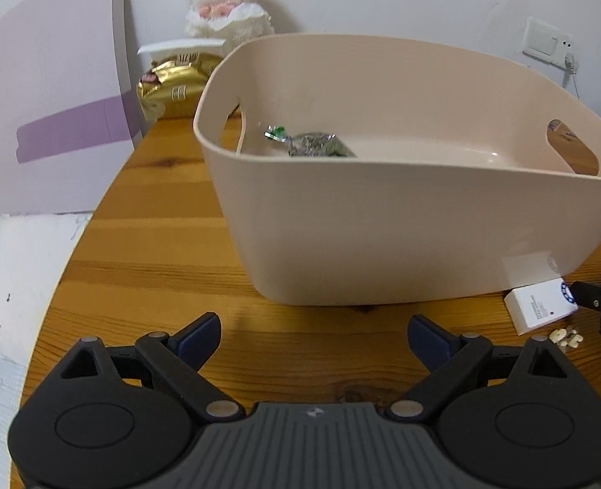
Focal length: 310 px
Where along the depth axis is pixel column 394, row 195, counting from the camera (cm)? 10.9 cm
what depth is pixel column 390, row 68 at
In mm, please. 251 mm
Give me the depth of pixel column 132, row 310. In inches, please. 7.8 in
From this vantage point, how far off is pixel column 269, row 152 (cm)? 28.0 cm
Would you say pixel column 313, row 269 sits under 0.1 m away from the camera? no
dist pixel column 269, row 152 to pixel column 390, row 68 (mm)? 139 mm
